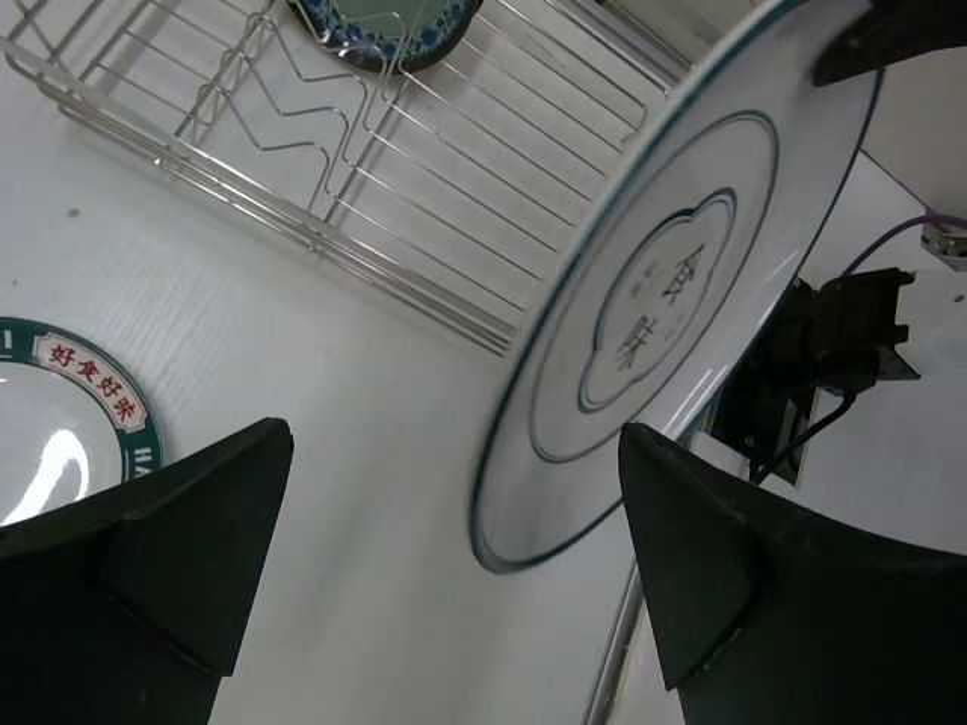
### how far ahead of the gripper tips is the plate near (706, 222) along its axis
0.060 metres

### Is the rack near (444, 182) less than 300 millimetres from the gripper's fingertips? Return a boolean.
False

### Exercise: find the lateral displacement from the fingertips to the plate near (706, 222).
0.073 metres right

